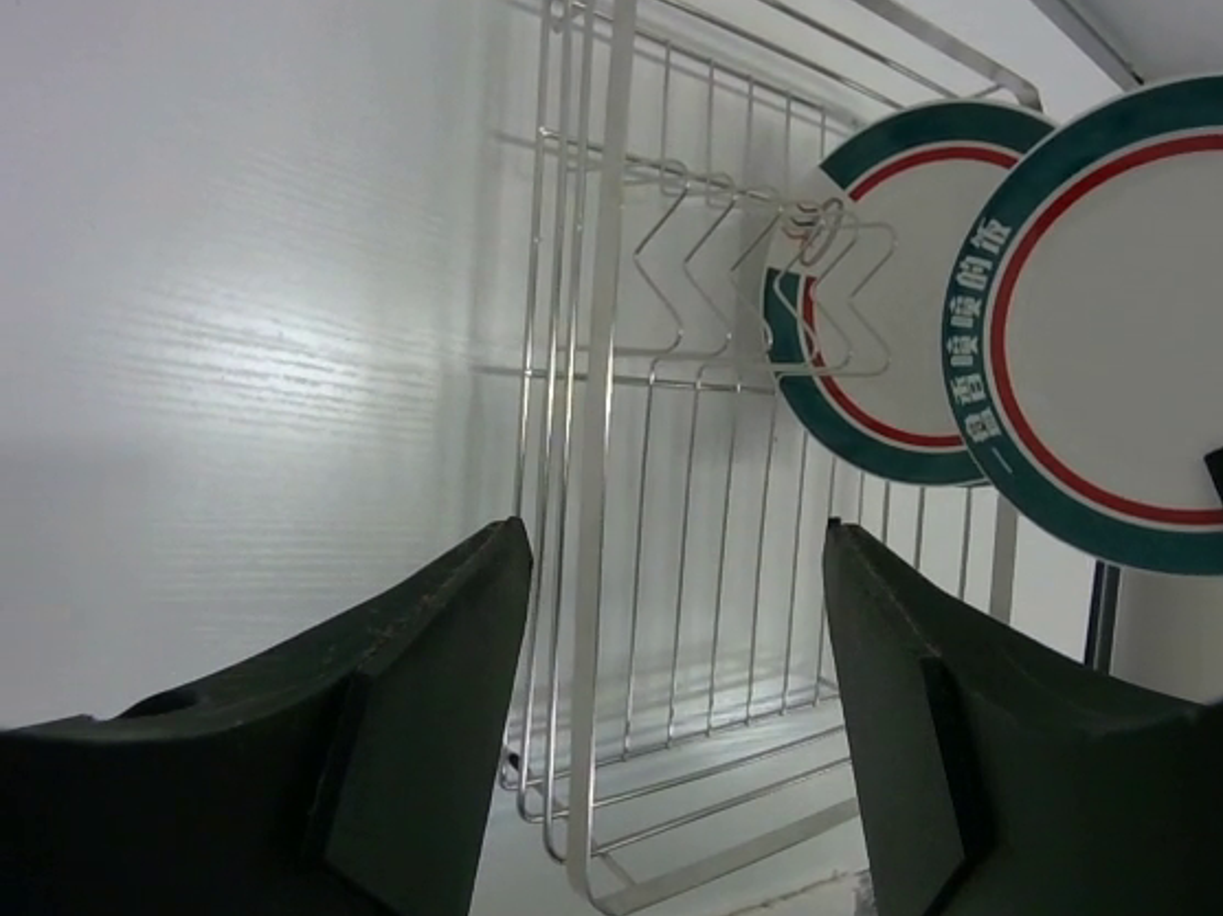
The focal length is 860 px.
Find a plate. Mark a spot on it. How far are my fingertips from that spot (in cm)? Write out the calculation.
Where the fingertips would meet: at (671, 536), depth: about 14.9 cm
Plate: at (1177, 284), depth: about 34.7 cm
Forward = object depth - fingertip depth = 34.7 - 14.9 = 19.8 cm
Right of the fingertips: about 19.7 cm
Down from the fingertips: about -7.7 cm
Straight-line distance = sqrt(forward^2 + right^2 + down^2) = sqrt(19.8^2 + 19.7^2 + (-7.7)^2) = 29.0 cm
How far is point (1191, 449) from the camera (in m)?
0.343
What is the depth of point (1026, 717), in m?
0.062
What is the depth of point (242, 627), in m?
0.331
